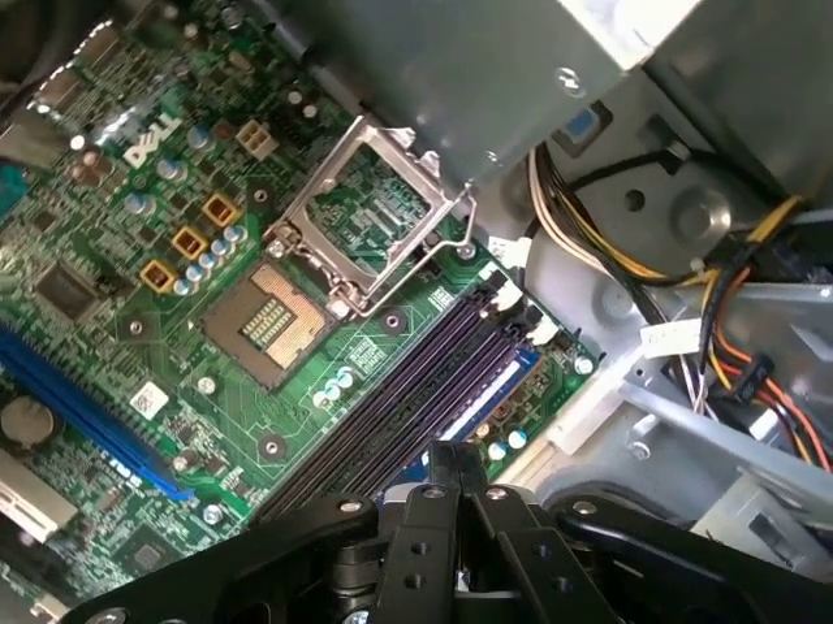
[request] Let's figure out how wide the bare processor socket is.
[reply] around 41 millimeters
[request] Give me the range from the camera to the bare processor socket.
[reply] around 215 millimeters
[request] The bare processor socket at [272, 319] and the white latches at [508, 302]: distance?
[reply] around 97 millimeters
